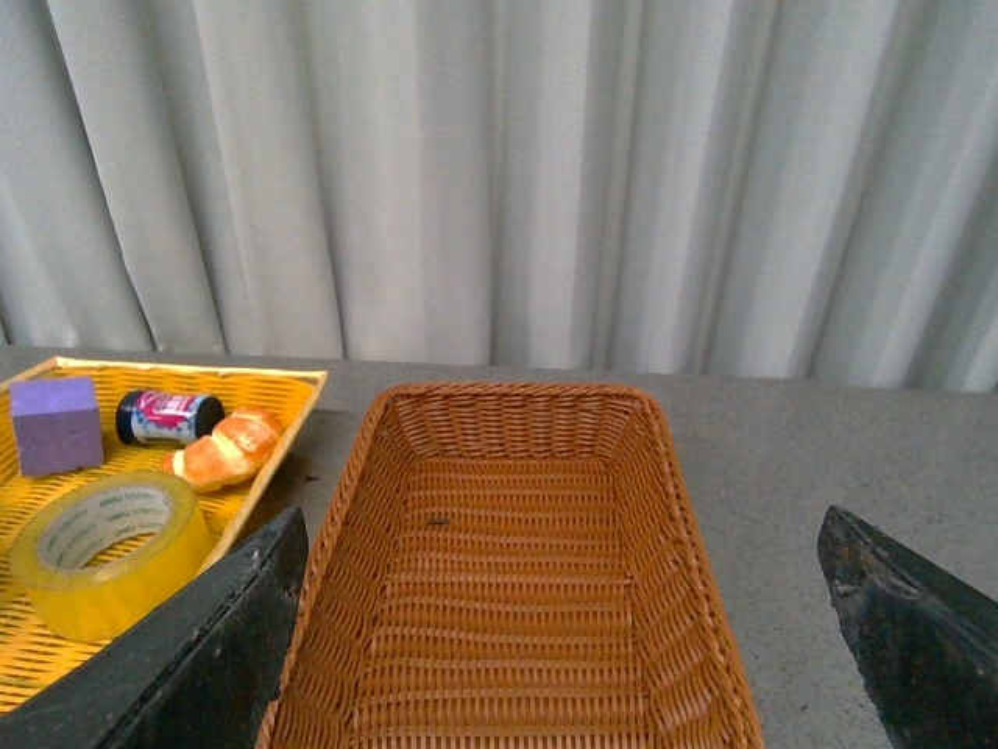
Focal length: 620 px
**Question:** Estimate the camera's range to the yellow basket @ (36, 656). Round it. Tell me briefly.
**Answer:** The yellow basket @ (36, 656) is at a depth of 0.39 metres.

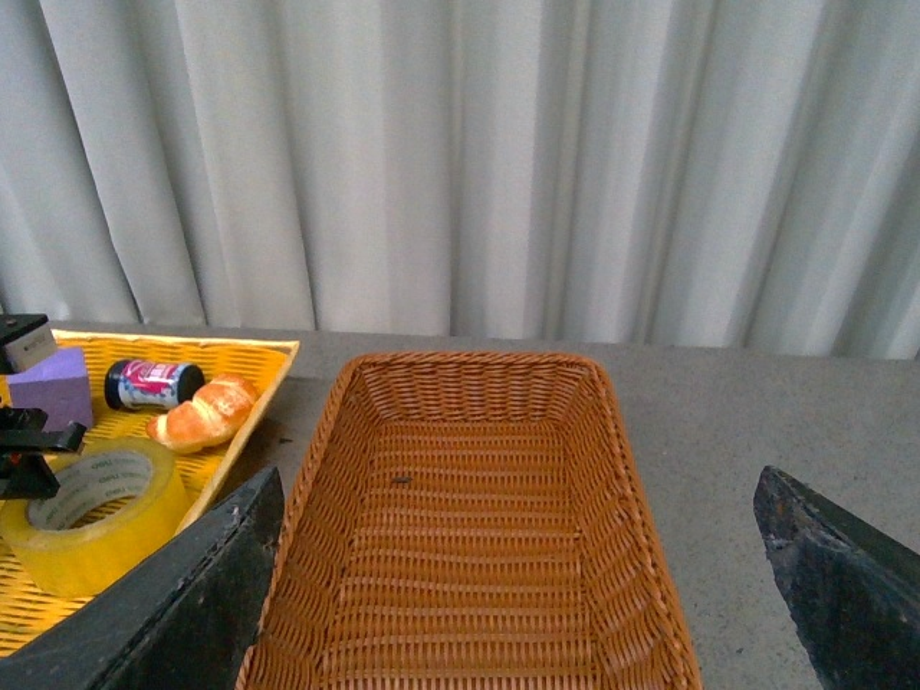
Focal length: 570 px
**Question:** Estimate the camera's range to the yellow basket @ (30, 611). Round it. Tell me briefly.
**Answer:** The yellow basket @ (30, 611) is at a depth of 0.38 metres.

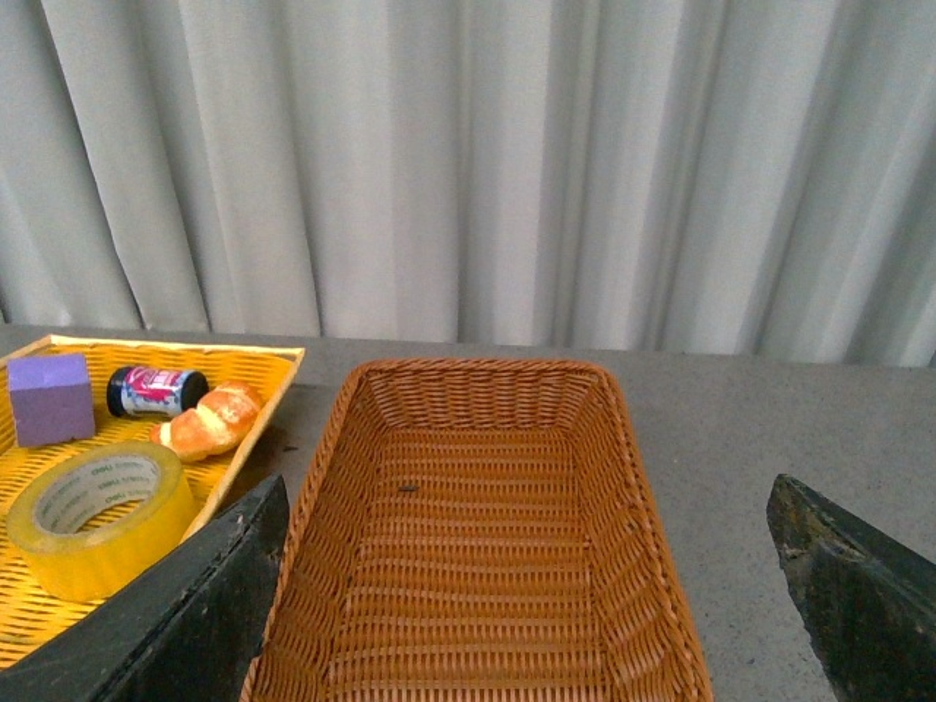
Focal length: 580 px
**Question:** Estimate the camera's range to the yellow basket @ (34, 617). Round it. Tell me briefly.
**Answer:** The yellow basket @ (34, 617) is at a depth of 0.38 metres.

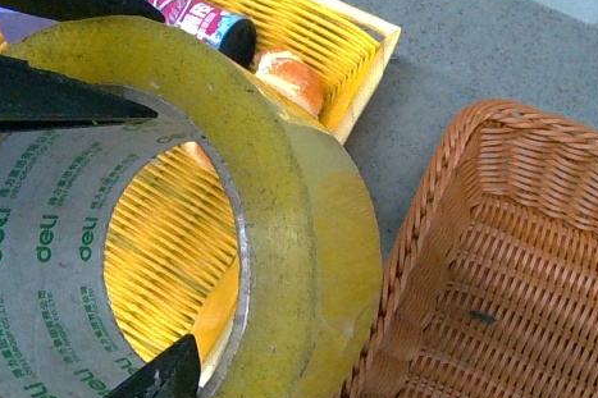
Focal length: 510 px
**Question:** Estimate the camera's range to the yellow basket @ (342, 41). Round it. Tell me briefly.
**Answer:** The yellow basket @ (342, 41) is at a depth of 0.34 metres.

